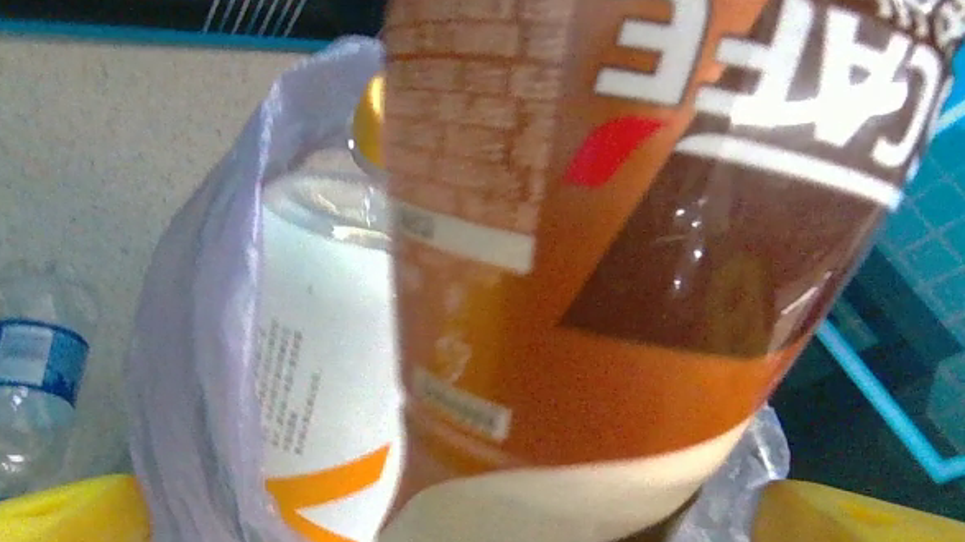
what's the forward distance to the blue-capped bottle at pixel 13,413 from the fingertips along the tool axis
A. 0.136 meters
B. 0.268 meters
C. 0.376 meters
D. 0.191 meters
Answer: D.
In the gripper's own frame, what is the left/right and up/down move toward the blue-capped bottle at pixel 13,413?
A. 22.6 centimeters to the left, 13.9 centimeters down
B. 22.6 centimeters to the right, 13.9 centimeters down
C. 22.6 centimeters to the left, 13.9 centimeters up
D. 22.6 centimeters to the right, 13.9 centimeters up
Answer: A.
